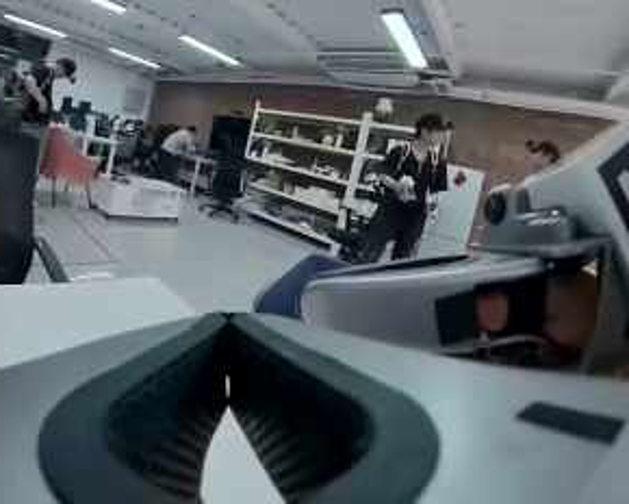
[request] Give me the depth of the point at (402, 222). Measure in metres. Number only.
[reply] 2.79
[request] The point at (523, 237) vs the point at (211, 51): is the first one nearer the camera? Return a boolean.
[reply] true
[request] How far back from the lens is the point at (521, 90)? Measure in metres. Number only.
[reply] 3.78
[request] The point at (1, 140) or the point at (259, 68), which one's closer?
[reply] point at (1, 140)
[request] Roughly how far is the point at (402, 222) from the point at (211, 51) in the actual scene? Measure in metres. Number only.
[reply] 3.65
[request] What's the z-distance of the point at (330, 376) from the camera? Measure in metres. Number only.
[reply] 0.08
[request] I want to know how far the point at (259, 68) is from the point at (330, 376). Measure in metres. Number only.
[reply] 5.40
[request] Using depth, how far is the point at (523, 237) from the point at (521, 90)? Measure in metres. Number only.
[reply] 4.87
